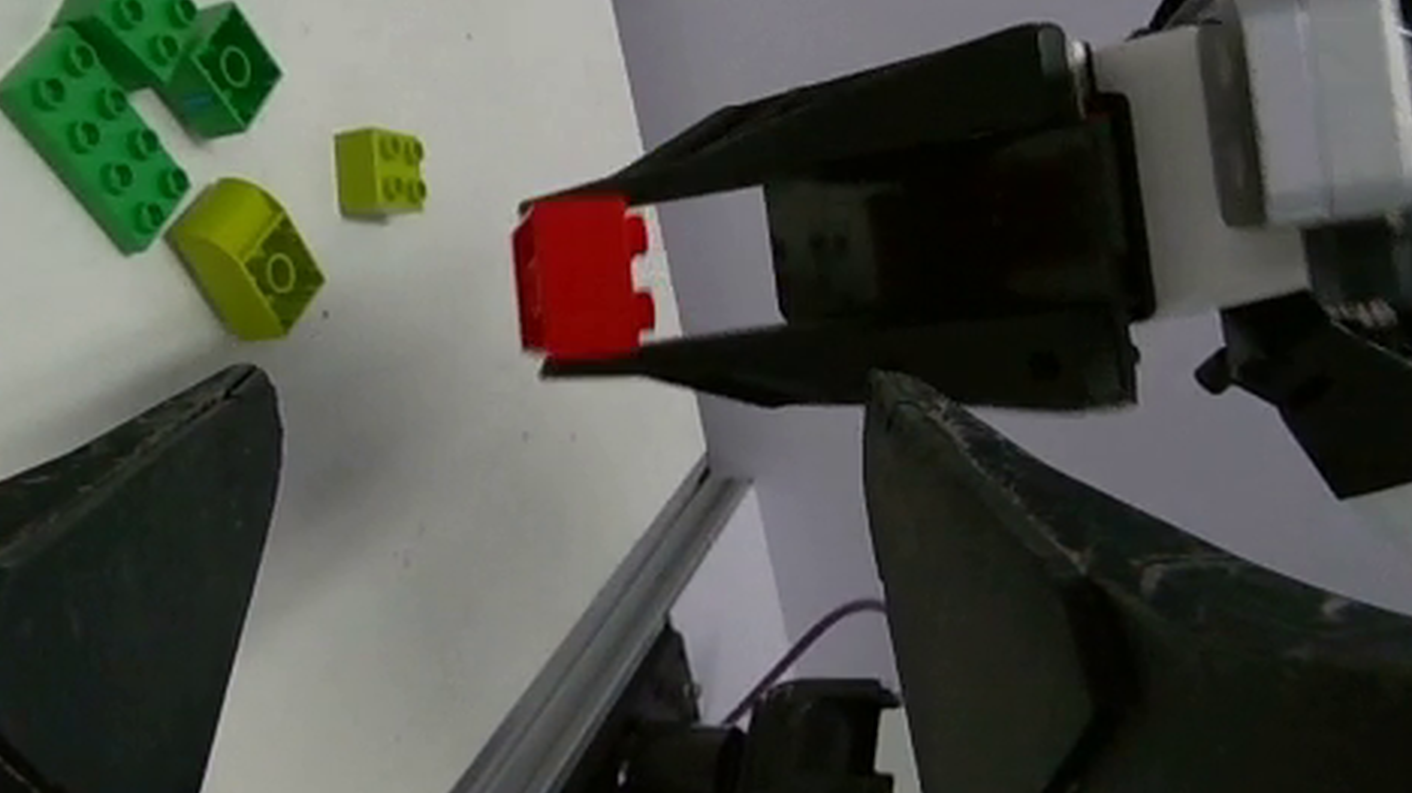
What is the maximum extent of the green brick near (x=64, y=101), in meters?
around 0.063 meters

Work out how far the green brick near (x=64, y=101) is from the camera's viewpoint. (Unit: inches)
Roughly 13.2 inches.

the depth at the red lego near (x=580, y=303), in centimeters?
Close to 24.1 centimeters.

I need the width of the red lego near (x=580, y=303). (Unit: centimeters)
2.4 centimeters, roughly.

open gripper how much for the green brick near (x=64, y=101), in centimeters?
I'd estimate 3.1 centimeters.

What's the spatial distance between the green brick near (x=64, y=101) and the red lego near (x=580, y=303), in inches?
7.2 inches or so.

